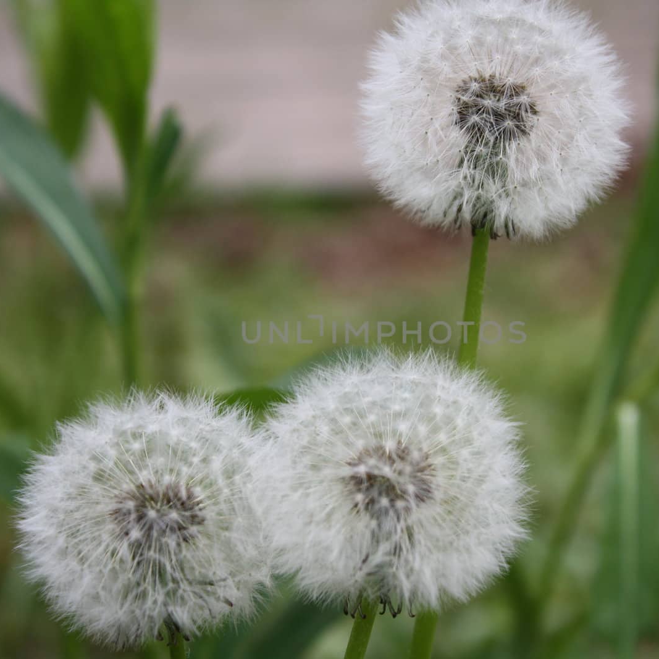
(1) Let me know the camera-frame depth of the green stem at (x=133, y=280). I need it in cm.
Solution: About 32.0 centimeters.
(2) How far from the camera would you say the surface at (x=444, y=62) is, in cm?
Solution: It's about 21.5 centimeters away.
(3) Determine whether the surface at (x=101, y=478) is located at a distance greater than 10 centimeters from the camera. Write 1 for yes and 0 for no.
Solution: 1
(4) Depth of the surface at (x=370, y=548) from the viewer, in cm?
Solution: I'd estimate 19.1 centimeters.
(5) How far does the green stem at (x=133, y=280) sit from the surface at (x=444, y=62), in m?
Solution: It's about 0.127 meters.
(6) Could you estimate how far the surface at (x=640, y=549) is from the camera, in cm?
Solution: Maybe 28.4 centimeters.
